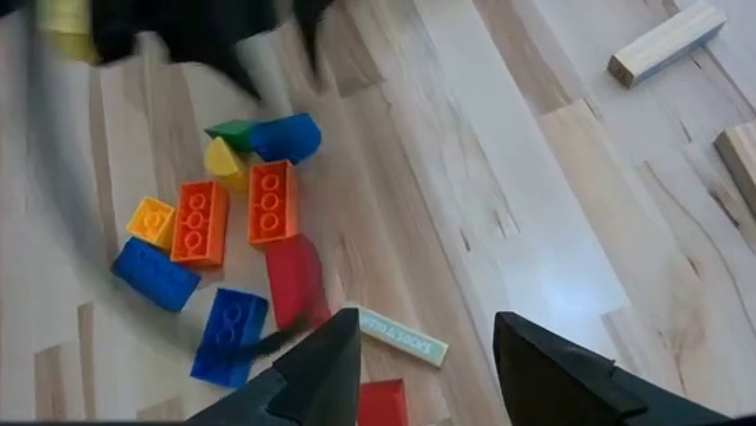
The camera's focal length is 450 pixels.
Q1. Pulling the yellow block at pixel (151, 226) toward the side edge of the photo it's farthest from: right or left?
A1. Right

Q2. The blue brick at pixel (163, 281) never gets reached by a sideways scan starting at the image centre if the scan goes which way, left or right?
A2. Right

